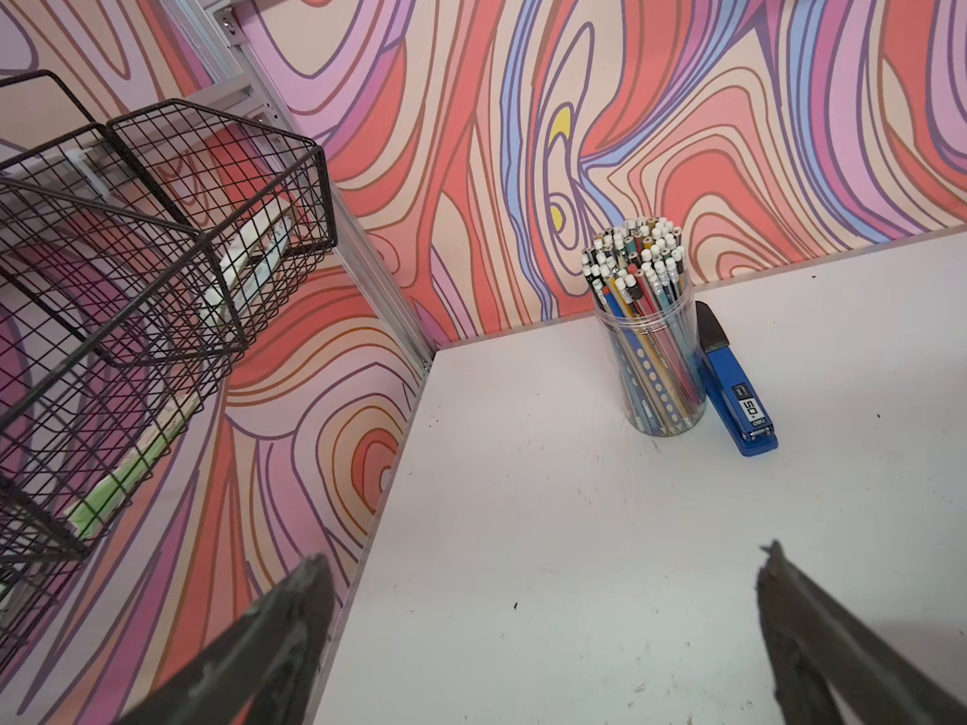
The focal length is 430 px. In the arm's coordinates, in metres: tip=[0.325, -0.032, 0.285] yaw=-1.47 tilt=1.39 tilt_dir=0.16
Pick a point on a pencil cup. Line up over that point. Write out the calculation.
Pencil cup: at (653, 341)
Spot straight below the gripper: below the image
Gap right in the image ≈ 0.054 m
Gap up in the image ≈ 0.235 m
Image right, in the arm's axes = (cos(yaw), sin(yaw)) = (cos(-1.47), sin(-1.47)) = (0.101, -0.995)
Image up, in the arm's axes = (-sin(yaw), cos(yaw)) = (0.995, 0.101)
Move = gap right × image right + gap up × image up = 0.054 × (0.101, -0.995) + 0.235 × (0.995, 0.101) = (0.239, -0.030) m
New position = tip + move = (0.325, -0.032) + (0.239, -0.030) = (0.564, -0.062) m
Distance to move = √(0.239² + (-0.030)²) = 0.241 m
Lined up to begin with (within 0.02 m)? 0.241 ≥ 0.02, so no
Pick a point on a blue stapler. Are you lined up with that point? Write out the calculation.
Blue stapler: at (730, 388)
Spot straight below the gripper: below the image
Gap right in the image ≈ 0.115 m
Gap up in the image ≈ 0.241 m
Image right, in the arm's axes = (cos(yaw), sin(yaw)) = (cos(-1.47), sin(-1.47)) = (0.101, -0.995)
Image up, in the arm's axes = (-sin(yaw), cos(yaw)) = (0.995, 0.101)
Move = gap right × image right + gap up × image up = 0.115 × (0.101, -0.995) + 0.241 × (0.995, 0.101) = (0.251, -0.090) m
New position = tip + move = (0.325, -0.032) + (0.251, -0.090) = (0.576, -0.122) m
Distance to move = √(0.251² + (-0.090)²) = 0.267 m
Lined up (within 0.02 m)? 0.267 ≥ 0.02, so no
